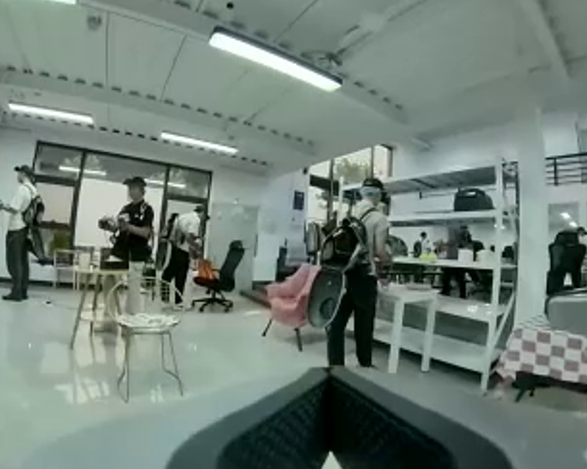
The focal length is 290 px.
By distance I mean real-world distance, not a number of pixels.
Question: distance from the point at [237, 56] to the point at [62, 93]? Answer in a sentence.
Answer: I get 7.5 feet.

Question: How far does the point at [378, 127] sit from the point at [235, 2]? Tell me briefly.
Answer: Somewhere around 8.2 feet.

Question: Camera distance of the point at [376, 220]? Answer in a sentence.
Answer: The depth is 6.9 feet.

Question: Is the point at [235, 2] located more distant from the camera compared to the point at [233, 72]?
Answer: no

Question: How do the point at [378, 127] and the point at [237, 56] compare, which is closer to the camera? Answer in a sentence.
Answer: That's the point at [237, 56].

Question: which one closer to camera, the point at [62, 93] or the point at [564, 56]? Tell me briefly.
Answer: Going with the point at [564, 56].

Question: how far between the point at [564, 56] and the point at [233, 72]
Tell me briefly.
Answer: Around 10.4 feet.

